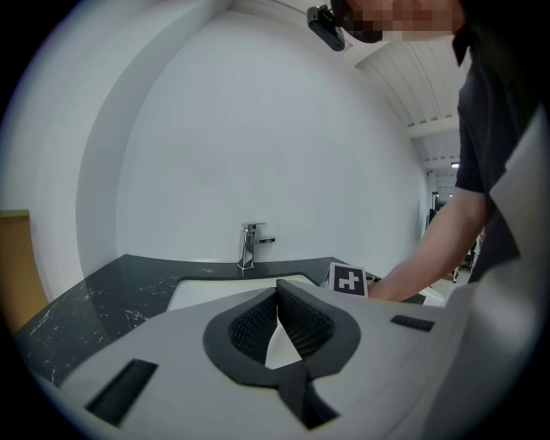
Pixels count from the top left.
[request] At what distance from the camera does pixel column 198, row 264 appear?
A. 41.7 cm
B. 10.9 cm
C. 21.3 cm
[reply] A
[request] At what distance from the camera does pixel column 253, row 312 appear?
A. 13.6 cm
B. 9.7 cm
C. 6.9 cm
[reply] C
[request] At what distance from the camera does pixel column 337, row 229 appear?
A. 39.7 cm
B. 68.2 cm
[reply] B
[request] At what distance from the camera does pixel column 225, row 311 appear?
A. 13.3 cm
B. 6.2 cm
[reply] B
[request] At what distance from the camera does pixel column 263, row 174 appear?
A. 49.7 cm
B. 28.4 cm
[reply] A
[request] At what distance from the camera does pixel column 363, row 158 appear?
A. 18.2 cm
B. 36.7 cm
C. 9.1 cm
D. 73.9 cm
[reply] D
